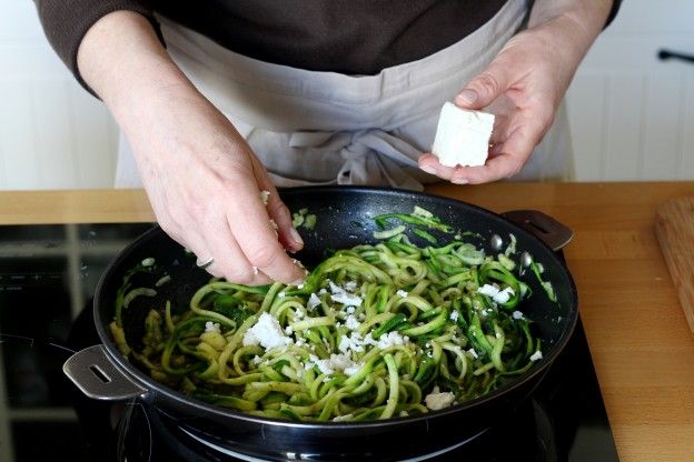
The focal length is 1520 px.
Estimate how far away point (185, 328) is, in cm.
109.1
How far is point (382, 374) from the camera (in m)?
1.016
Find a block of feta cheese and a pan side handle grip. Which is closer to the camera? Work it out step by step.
Block of feta cheese: at (462, 137), depth ≈ 107.8 cm
Pan side handle grip: at (99, 375), depth ≈ 97.1 cm
Depths: 97.1 < 107.8
Closer: pan side handle grip
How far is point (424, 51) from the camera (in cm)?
127.1
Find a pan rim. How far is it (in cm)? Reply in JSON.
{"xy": [336, 425], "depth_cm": 88.0}
